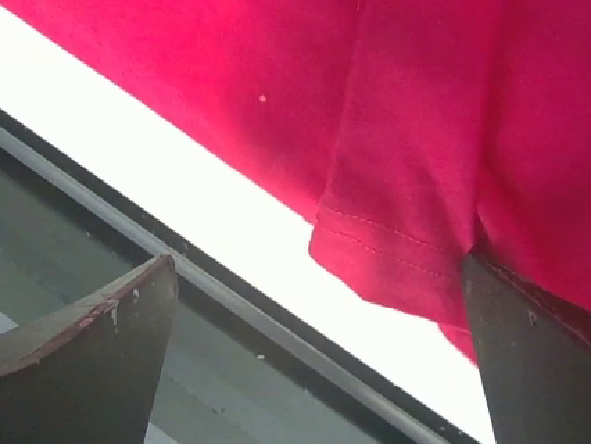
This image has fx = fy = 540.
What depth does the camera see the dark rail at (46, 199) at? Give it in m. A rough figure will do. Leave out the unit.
0.25
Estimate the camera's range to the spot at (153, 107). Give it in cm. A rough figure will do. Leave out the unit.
17
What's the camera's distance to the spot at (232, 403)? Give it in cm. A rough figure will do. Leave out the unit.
28
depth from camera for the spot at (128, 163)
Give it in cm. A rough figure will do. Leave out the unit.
21
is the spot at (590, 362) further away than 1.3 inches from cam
Yes
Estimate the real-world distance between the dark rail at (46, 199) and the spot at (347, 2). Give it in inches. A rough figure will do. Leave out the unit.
7
